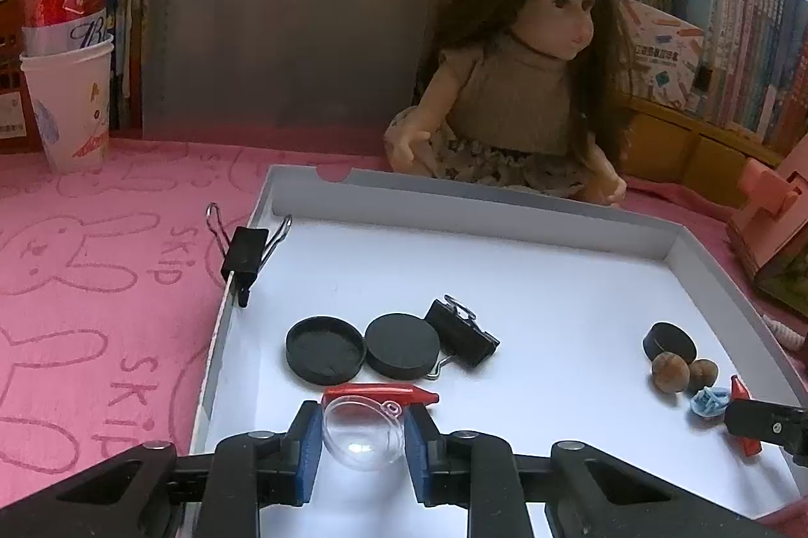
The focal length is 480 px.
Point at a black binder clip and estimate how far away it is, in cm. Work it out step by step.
Location: (453, 319)
Edges: (425, 317), (470, 368)
Span in pixels = √((470 - 425)² + (368 - 317)²) = 68 px
Actual span ≈ 3.2 cm
Depth = focal length · actual span / span in pixels = 480 · 3.2 / 68 = 22.6 cm
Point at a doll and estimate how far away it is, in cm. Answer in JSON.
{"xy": [528, 58], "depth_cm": 30.2}
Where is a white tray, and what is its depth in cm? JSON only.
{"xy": [571, 285], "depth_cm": 28.0}
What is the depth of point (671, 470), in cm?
18.2
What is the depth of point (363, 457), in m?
0.17
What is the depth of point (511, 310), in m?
0.25
